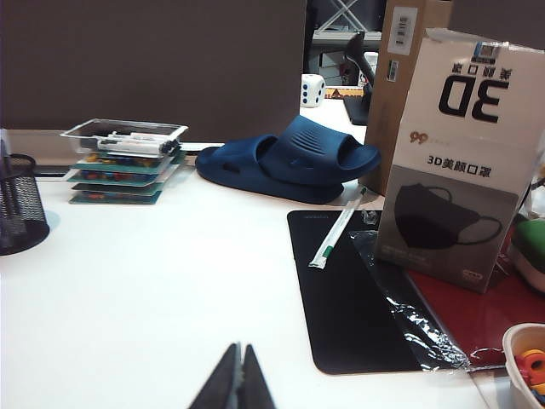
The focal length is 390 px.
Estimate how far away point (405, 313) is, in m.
0.40
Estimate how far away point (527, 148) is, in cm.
34.3
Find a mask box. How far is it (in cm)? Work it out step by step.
Location: (470, 144)
Endpoints: (435, 275), (496, 42)
Size in the image = sqrt((496 - 435)^2 + (275 - 42)^2) = 241 px
True size: about 24.0 cm
Depth = focal length * true size / size in the image = 390 * 24.0 / 241 = 38.8 cm
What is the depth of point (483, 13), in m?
0.69
